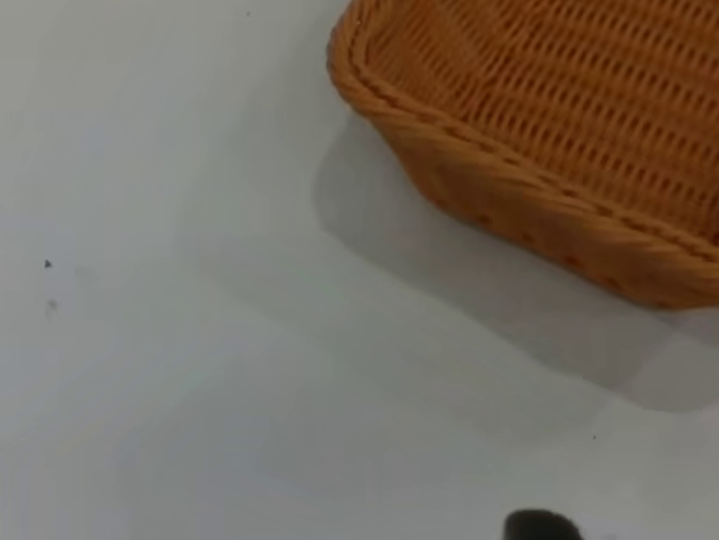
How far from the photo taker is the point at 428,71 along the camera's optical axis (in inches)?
19.15

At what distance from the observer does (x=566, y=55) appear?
51.8 cm

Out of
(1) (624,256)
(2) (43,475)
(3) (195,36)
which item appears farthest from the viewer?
(3) (195,36)

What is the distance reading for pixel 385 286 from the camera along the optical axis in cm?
47.8

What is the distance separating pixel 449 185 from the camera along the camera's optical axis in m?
0.455

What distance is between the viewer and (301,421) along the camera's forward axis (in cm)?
44.8

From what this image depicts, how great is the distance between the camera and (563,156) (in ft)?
1.615

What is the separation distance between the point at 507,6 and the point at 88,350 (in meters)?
0.239

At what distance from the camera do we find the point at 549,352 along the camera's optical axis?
46.0cm

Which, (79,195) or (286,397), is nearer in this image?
(286,397)

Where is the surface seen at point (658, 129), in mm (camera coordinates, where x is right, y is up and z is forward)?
(128, 60, 499)

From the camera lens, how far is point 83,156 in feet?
1.697

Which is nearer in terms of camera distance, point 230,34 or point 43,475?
point 43,475

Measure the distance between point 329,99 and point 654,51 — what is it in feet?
0.480

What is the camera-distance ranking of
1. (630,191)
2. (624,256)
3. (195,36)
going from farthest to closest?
(195,36), (630,191), (624,256)

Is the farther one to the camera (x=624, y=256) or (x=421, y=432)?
(x=421, y=432)

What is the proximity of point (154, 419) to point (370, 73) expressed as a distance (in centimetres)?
15.9

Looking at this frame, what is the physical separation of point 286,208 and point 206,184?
0.038 meters

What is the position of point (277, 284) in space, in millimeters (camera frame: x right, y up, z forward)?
(-35, -6, 481)

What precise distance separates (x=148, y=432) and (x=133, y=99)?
167 millimetres

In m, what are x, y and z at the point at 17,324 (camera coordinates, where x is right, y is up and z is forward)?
(-0.142, -0.023, 0.475)

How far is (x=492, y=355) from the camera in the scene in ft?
1.509

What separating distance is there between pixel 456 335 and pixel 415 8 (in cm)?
13.3
